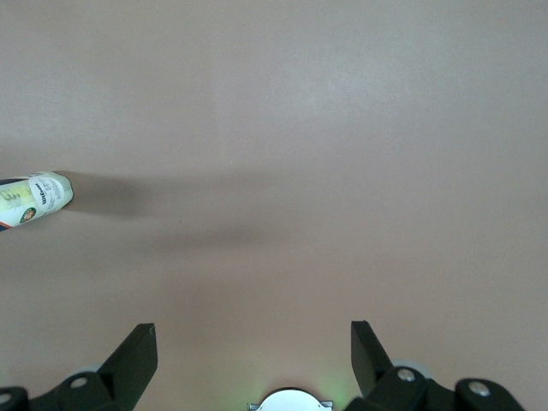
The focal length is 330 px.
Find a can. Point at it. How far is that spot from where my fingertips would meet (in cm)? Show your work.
Where the fingertips would meet: at (254, 327), depth ≈ 16.4 cm
Can: at (34, 199), depth ≈ 50.8 cm
Forward = object depth - fingertip depth = 50.8 - 16.4 = 34.4 cm
Right of the fingertips ≈ -36.3 cm
Down from the fingertips ≈ -7.2 cm
Distance = √(forward² + right² + down²) = √(34.4² + (-36.3)² + (-7.2)²) = 50.5 cm
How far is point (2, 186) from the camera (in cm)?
47.4
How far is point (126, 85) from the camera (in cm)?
56.6
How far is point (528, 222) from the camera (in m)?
0.611
